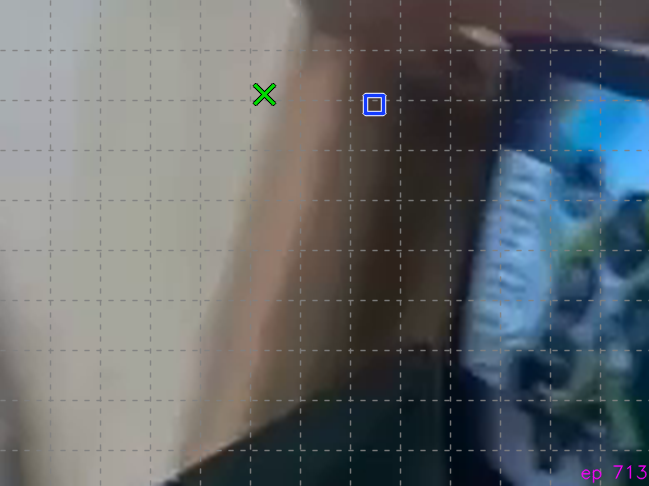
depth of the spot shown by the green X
Close to 0.214 m.

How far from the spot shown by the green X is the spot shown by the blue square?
Approximately 0.063 m.

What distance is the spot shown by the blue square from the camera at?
The camera is 0.155 m from the spot shown by the blue square.

